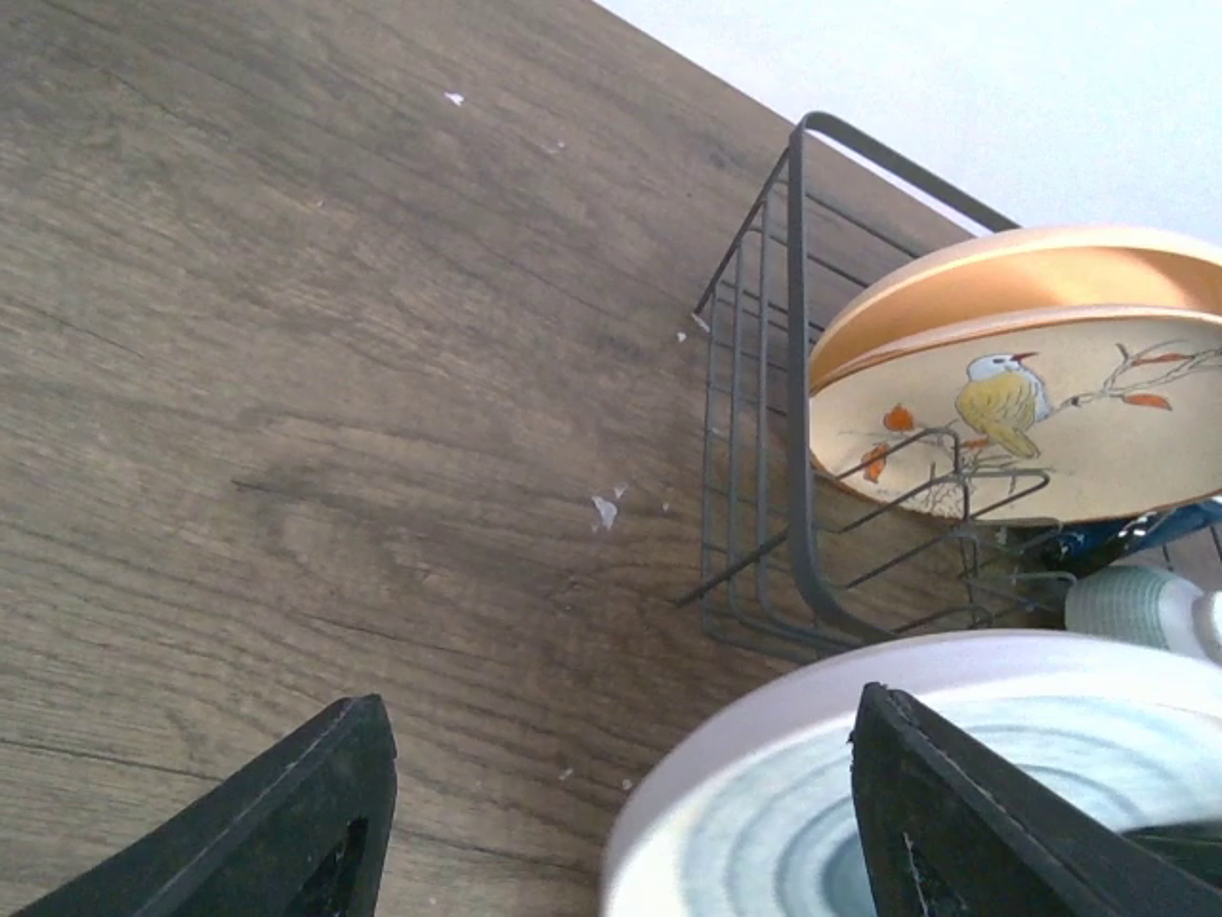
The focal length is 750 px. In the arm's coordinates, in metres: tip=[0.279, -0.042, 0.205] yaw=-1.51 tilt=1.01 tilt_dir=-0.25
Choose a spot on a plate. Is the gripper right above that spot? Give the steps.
Plate: at (739, 826)
Where the gripper would land: (368, 824)
Offset right in the image ≈ 0.064 m
Offset up in the image ≈ -0.006 m
Image right, in the arm's axes = (cos(yaw), sin(yaw)) = (cos(-1.51), sin(-1.51)) = (0.061, -0.998)
Image up, in the arm's axes = (-sin(yaw), cos(yaw)) = (0.998, 0.061)
Move = offset right * image right + offset up * image up = 0.064 * (0.061, -0.998) + (-0.006) * (0.998, 0.061) = (-0.002, -0.064) m
Goal = tip + move = (0.279, -0.042) + (-0.002, -0.064) = (0.277, -0.106) m
Length of the move = sqrt((-0.002)^2 + (-0.064)^2) = 0.064 m
Lined up (within 0.02 m)? 0.064 >= 0.02, so no
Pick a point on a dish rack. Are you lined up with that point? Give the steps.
Dish rack: at (816, 572)
Where the gripper would land: (368, 824)
Offset right in the image ≈ 0.104 m
Offset up in the image ≈ 0.066 m
Image right, in the arm's axes = (cos(yaw), sin(yaw)) = (cos(-1.51), sin(-1.51)) = (0.061, -0.998)
Image up, in the arm's axes = (-sin(yaw), cos(yaw)) = (0.998, 0.061)
Move = offset right * image right + offset up * image up = 0.104 * (0.061, -0.998) + 0.066 * (0.998, 0.061) = (0.072, -0.100) m
Goal = tip + move = (0.279, -0.042) + (0.072, -0.100) = (0.351, -0.142) m
Length of the move = sqrt(0.072^2 + (-0.100)^2) = 0.123 m
Lined up (within 0.02 m)? 0.123 >= 0.02, so no
